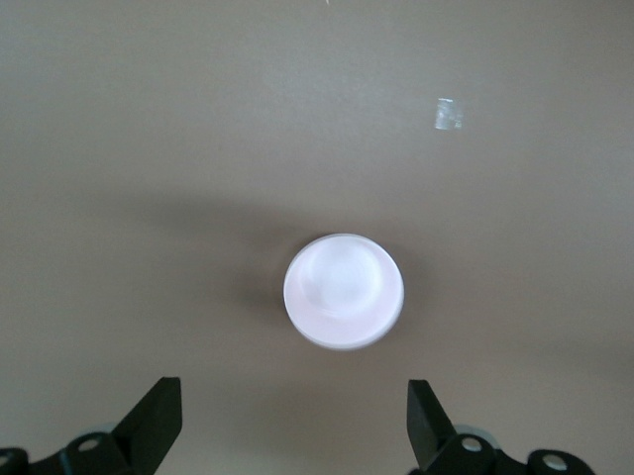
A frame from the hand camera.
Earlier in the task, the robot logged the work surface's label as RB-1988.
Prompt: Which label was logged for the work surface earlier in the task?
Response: The logged label was RB-1988.

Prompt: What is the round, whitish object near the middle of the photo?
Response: It looks like a small bowl.

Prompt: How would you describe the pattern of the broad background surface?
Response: Plain, with soft shadows

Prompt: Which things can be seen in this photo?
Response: A pale bowl, a small clear scrap and two black gripper fingers are seen on a plain greyish-beige surface.

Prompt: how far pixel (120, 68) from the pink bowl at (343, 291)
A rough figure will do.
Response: 32 centimeters

